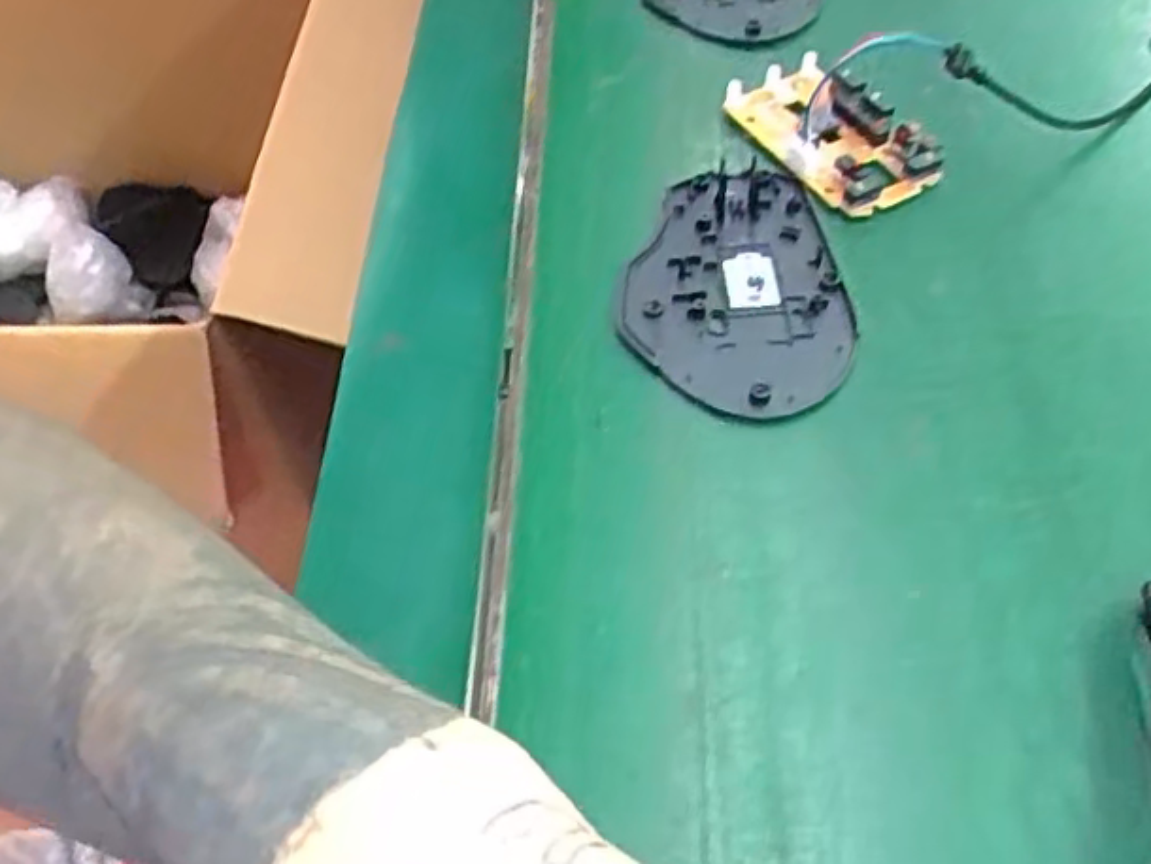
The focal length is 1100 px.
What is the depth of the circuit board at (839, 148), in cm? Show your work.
Opposite edges: (768, 66), (915, 196)
Real span ≈ 7.3 cm
Span in the image = √((915 - 768)² + (196 - 66)²) = 196 px
Depth = focal length × real span / span in the image = 1100 × 7.3 / 196 = 41.0 cm
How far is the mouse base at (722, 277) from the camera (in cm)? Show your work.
Opposite edges: (753, 162), (753, 420)
Real span ≈ 8.6 cm
Span in the image = 420 - 162 = 258 px
Depth = focal length × real span / span in the image = 1100 × 8.6 / 258 = 36.7 cm
